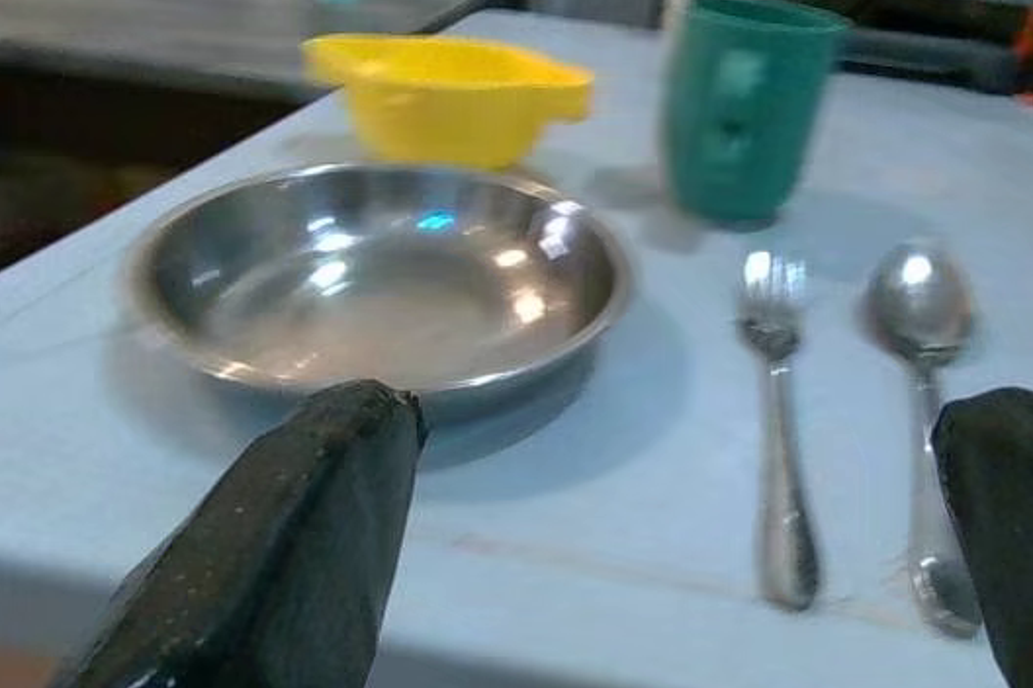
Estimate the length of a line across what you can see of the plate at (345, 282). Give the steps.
Physical span: about 14.4 cm
Opposite edges: (134, 257), (614, 315)
Span in the image = sqrt((614 - 134)^2 + (315 - 257)^2) = 483 px
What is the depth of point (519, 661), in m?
0.169
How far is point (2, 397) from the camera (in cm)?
22.4
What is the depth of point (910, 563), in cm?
20.8
